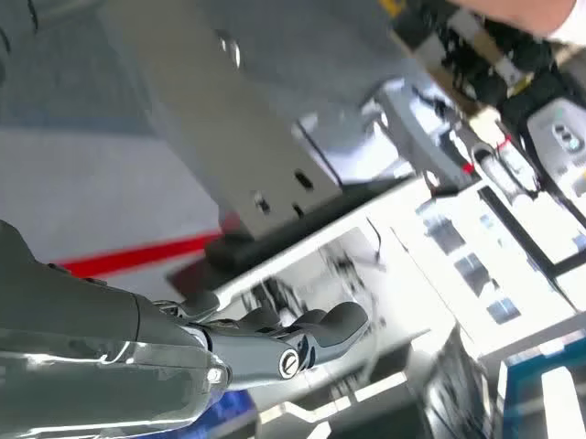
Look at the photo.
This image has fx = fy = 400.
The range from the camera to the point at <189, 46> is 0.87 m.
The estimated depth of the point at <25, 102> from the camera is 1.31 m.
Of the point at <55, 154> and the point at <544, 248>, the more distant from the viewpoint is the point at <544, 248>.
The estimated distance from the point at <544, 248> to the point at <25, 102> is 5.19 m.
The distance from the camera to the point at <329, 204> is 0.73 m.
